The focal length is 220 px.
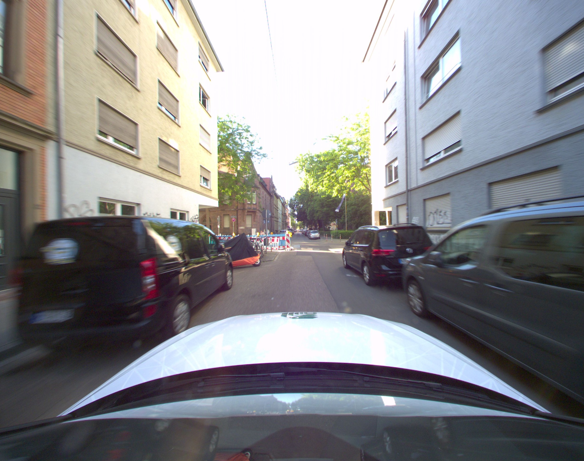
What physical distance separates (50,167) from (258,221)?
1145 inches

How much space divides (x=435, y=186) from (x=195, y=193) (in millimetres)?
12810

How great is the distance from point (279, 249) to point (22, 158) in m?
13.3

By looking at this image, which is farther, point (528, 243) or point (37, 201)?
point (37, 201)

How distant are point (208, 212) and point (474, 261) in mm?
28463

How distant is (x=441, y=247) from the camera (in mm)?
3258

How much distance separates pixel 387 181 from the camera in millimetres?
14079

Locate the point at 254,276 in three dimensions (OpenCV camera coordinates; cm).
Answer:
(-140, 158, 736)

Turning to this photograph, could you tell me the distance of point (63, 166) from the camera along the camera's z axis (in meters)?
5.91

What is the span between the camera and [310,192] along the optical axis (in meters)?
56.6

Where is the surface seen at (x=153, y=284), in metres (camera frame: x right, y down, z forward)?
(-1.75, 0.67, 2.68)

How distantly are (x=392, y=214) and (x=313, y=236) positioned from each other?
72.2ft

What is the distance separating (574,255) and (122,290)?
415 cm

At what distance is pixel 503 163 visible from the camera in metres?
6.01

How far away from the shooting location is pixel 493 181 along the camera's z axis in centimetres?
640

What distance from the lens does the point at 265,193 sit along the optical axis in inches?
1680

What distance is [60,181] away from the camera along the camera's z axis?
591cm

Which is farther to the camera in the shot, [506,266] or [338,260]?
[338,260]

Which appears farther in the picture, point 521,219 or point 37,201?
point 37,201

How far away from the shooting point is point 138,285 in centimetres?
264

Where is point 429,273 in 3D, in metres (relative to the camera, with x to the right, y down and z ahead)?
(2.04, 0.67, 3.33)

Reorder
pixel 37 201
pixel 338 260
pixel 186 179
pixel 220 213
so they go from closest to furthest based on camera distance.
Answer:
1. pixel 37 201
2. pixel 338 260
3. pixel 186 179
4. pixel 220 213

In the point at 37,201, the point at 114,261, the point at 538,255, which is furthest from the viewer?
the point at 37,201
